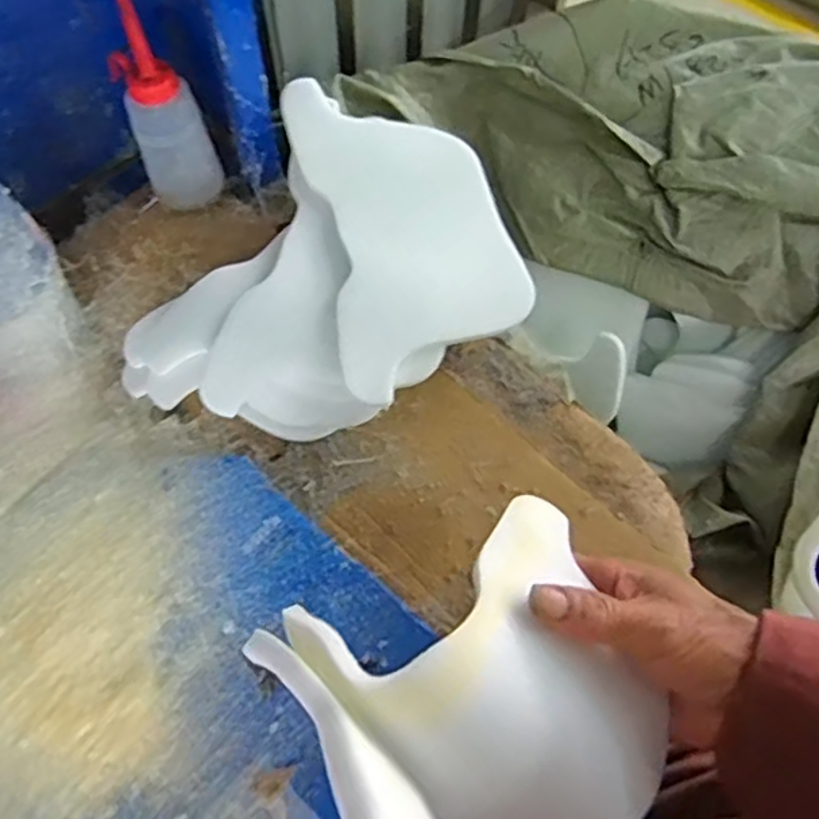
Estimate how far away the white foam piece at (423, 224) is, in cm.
52.1
